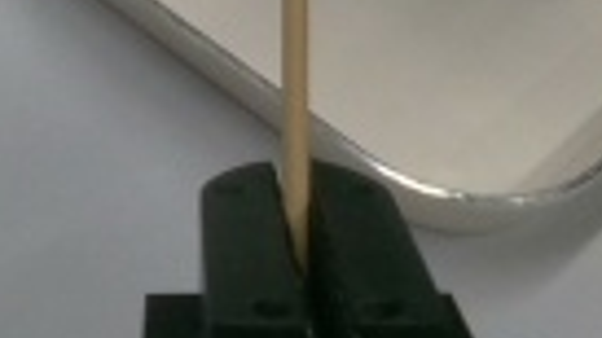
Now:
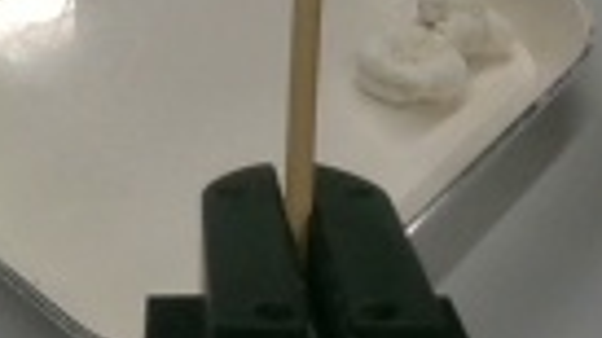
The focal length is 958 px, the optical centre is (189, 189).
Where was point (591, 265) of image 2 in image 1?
out of view
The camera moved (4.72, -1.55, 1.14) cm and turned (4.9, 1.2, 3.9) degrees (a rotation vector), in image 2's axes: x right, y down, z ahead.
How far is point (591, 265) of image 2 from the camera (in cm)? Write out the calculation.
In image 1: out of view, so can't triangulate
Depth: about 19.1 cm
